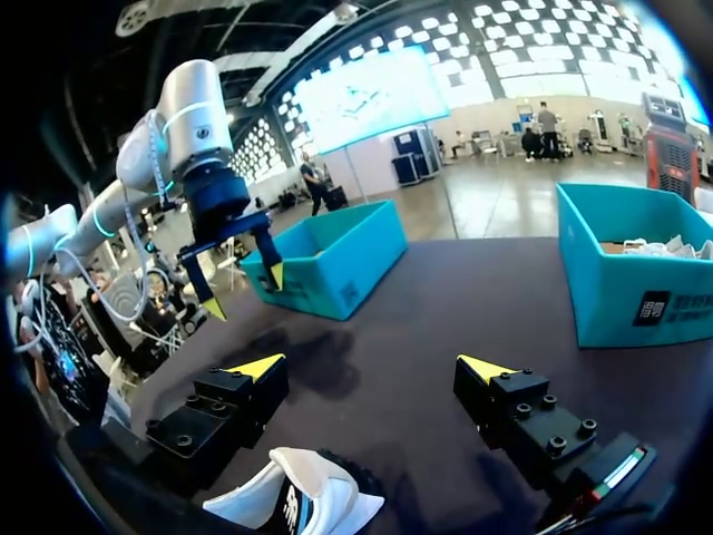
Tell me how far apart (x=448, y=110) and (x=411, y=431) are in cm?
181.5

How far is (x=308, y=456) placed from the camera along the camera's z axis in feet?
0.46

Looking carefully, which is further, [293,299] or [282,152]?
[282,152]

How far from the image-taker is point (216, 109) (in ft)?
0.65

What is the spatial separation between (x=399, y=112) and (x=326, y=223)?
4.024 feet

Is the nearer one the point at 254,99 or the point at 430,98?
the point at 430,98

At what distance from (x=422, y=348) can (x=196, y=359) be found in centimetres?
61.6

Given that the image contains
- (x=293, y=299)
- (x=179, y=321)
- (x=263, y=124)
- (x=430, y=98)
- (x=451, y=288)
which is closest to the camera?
(x=451, y=288)

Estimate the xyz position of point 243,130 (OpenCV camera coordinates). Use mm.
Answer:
(-3908, -4346, 5361)

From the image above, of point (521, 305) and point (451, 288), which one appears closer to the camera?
point (521, 305)

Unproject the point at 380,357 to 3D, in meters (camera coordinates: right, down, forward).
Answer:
(0.013, 0.128, 0.345)

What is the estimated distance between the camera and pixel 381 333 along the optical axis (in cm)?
39.1

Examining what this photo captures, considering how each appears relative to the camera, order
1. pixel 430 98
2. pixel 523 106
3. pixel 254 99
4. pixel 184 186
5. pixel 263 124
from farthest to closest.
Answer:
pixel 263 124 → pixel 254 99 → pixel 523 106 → pixel 430 98 → pixel 184 186

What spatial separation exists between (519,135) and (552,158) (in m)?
1.08

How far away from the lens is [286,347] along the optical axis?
17.22 inches

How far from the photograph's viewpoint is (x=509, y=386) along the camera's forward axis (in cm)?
6.6

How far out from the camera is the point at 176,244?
15.053ft

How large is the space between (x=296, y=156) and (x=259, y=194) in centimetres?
152.4

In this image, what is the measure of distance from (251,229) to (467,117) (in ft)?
20.88

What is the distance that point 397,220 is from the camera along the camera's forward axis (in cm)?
60.0

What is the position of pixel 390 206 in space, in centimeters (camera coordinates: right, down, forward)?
(4.6, -17.0, 57.4)

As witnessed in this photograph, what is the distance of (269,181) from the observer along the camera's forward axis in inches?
232.64

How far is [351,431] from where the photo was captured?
24.6 centimetres
